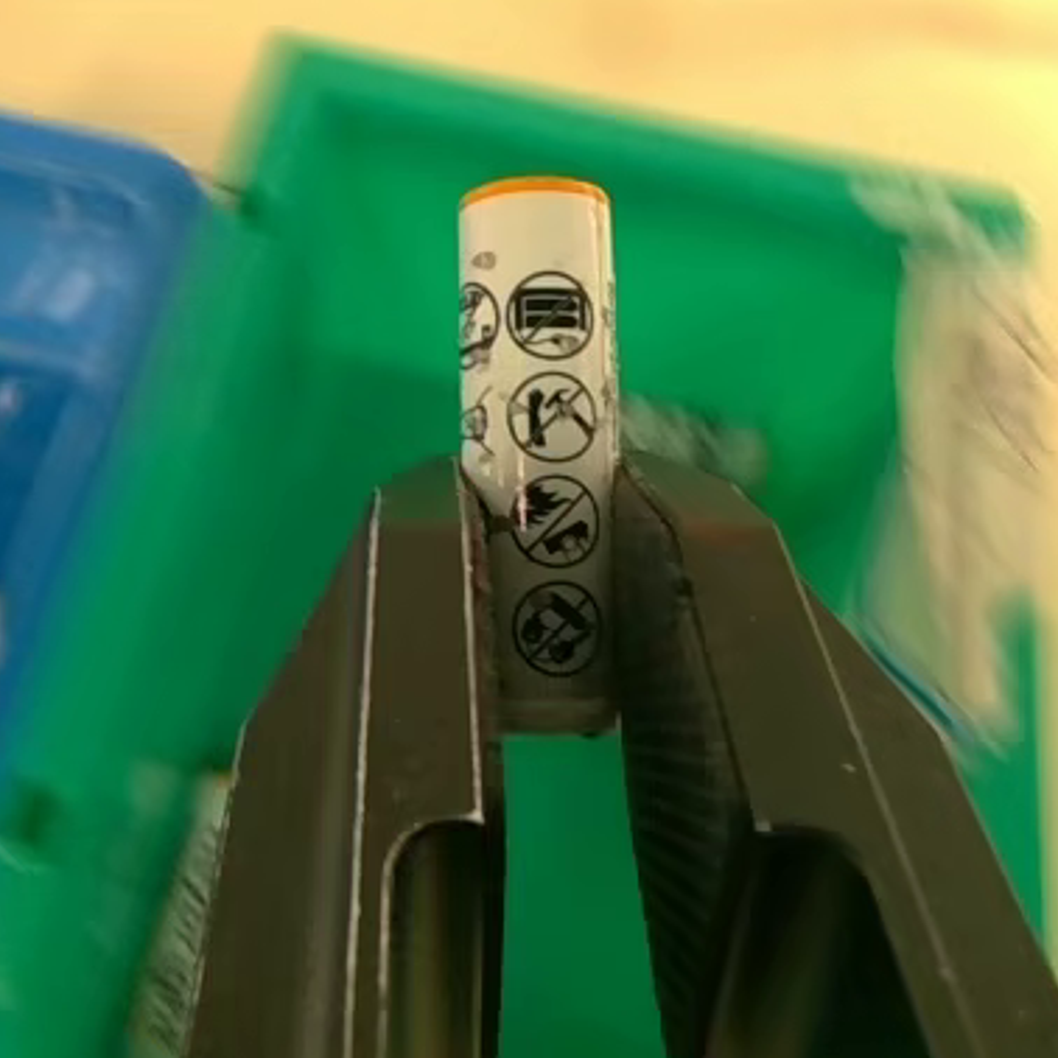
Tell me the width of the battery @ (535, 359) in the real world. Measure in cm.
About 1.3 cm
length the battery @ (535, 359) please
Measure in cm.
About 4.4 cm
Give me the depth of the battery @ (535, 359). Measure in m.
About 0.089 m
